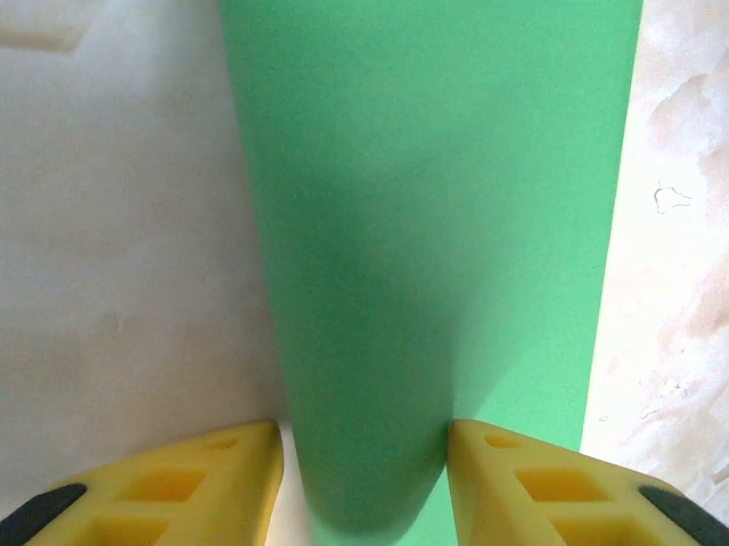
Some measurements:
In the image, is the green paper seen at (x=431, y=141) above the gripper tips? yes
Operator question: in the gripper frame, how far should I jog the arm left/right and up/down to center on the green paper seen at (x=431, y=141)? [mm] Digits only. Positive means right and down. +12, -59
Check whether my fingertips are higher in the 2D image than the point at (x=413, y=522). yes
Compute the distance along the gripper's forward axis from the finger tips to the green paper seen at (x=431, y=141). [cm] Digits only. 1.3
